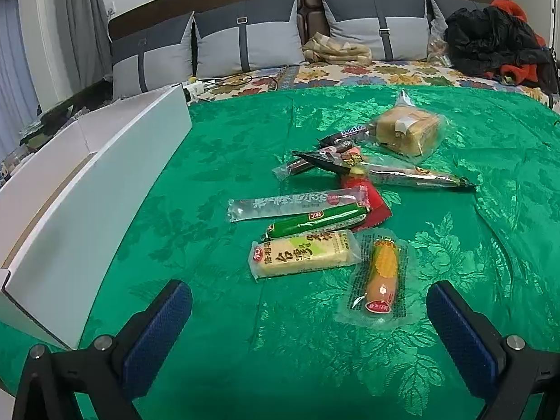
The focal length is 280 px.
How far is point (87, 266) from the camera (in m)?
0.214
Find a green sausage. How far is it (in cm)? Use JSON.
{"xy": [317, 220], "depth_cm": 25.5}
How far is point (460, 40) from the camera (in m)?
1.009
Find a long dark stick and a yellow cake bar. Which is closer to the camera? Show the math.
Long dark stick: at (417, 177), depth ~ 29.5 cm
Yellow cake bar: at (304, 253), depth ~ 23.1 cm
Comparison: 23.1 < 29.5
Closer to the camera: yellow cake bar
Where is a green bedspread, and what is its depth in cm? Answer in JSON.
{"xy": [286, 366], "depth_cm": 17.1}
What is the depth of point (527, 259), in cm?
20.9
